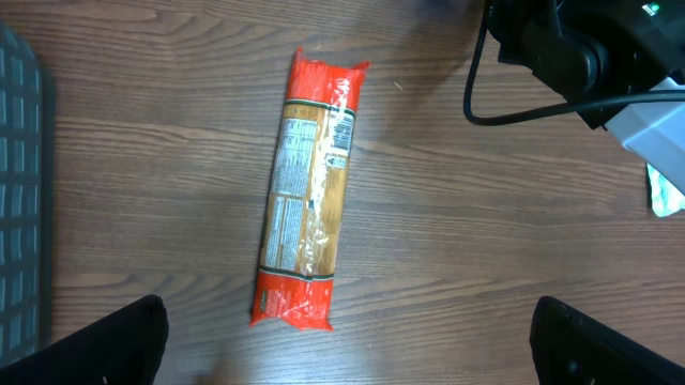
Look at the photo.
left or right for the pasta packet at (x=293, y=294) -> Left
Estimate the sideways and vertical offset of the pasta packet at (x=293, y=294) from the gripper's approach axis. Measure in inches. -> 2.0 inches to the left, 7.1 inches down
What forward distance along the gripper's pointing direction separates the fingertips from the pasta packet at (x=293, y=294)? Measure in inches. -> About 8.1 inches
